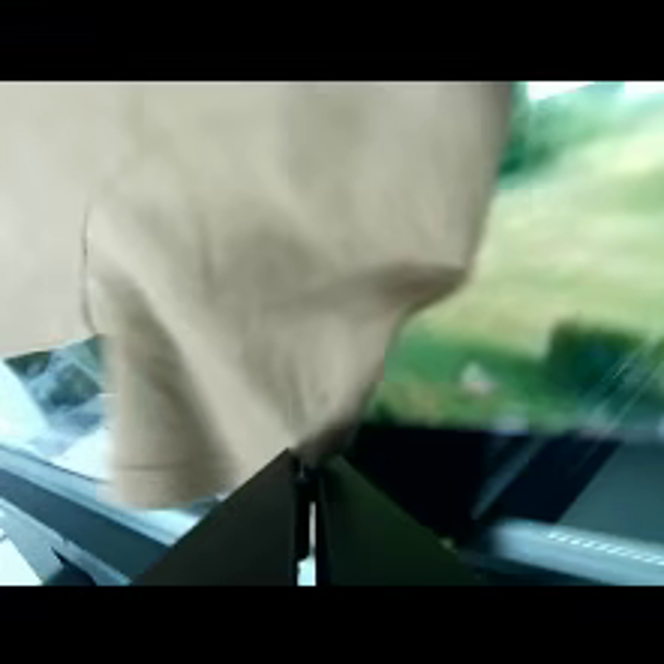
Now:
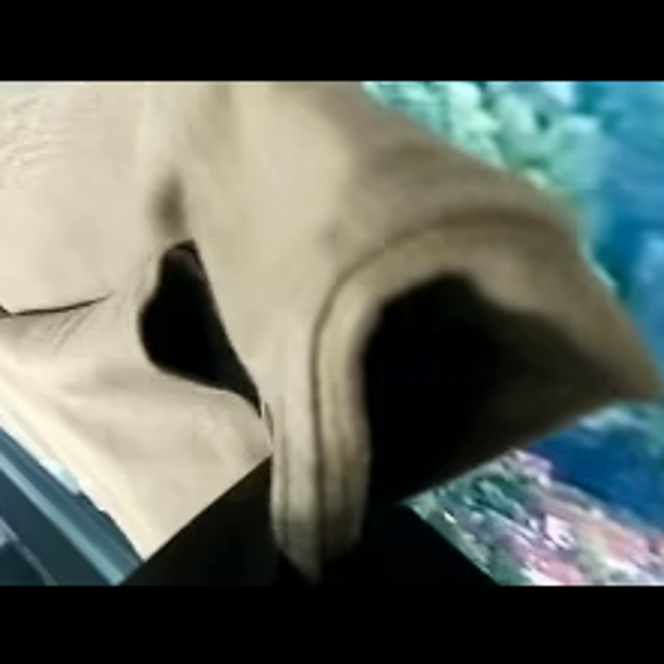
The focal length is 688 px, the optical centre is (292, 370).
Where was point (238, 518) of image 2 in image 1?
on the gripper
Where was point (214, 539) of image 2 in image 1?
on the gripper
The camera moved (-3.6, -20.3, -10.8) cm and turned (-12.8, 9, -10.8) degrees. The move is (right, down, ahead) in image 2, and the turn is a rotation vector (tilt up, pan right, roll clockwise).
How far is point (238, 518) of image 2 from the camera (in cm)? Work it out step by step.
In image 1: it moves with the camera, so can't triangulate
Depth ≈ 11.8 cm
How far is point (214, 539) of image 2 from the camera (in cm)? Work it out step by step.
In image 1: it moves with the camera, so can't triangulate
Depth ≈ 11.2 cm
